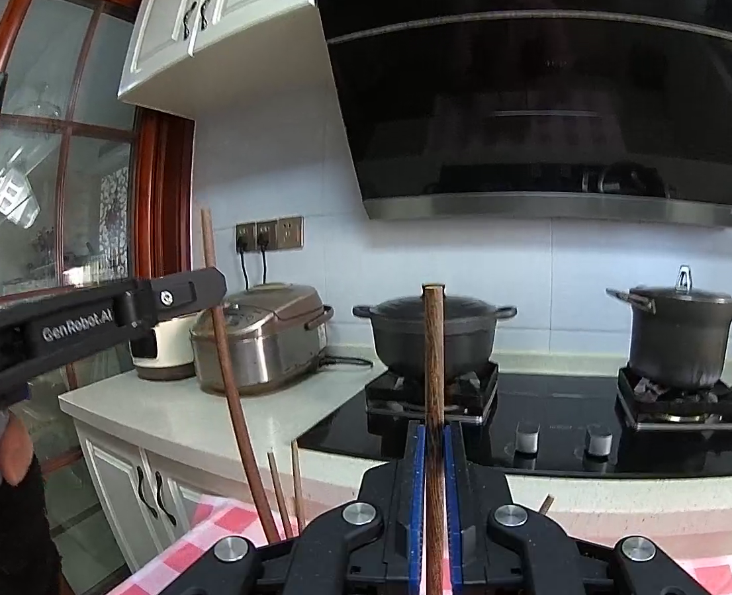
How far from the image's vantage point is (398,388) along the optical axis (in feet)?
2.289

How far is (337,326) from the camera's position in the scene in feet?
3.792

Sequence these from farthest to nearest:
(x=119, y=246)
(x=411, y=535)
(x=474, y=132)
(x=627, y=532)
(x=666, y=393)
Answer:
(x=119, y=246), (x=474, y=132), (x=666, y=393), (x=627, y=532), (x=411, y=535)

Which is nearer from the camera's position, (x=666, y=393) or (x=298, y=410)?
(x=666, y=393)

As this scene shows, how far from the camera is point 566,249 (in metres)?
0.885

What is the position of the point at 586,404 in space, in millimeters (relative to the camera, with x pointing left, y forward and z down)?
(-399, 648, 193)

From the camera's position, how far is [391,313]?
27.70 inches

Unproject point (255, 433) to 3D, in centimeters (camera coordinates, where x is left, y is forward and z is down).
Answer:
(19.5, 65.5, 22.6)

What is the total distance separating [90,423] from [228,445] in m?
0.474

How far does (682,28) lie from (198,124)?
4.816 feet

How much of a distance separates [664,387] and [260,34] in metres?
1.110

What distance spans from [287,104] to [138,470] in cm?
107.4

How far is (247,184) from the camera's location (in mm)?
1245

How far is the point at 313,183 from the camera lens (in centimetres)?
114.6

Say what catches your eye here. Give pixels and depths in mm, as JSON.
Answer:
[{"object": "pink checked cloth", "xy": [727, 585], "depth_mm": 239}]

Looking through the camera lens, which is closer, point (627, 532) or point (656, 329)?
point (627, 532)

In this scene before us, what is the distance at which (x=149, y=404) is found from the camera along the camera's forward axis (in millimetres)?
816

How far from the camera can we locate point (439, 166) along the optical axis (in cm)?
84.2
